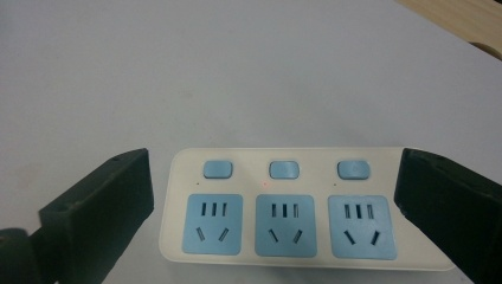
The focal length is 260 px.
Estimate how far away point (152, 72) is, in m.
0.24
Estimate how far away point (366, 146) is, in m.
0.19
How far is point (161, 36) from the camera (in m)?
0.26
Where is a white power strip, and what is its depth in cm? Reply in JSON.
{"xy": [276, 207], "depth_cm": 15.1}
